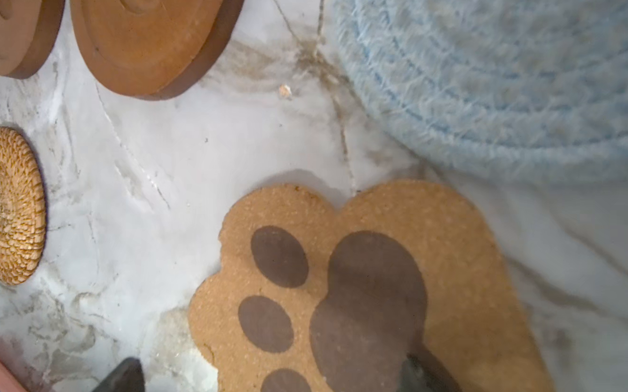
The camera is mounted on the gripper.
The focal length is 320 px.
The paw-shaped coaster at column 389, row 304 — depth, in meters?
0.104 m
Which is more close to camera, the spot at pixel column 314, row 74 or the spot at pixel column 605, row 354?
the spot at pixel column 605, row 354
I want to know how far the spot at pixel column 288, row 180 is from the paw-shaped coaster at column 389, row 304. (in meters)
0.052 m
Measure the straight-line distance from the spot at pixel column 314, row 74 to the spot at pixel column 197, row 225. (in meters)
0.078 m
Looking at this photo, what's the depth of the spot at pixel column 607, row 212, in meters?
0.089 m
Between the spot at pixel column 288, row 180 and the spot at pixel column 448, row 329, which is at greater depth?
the spot at pixel column 288, row 180
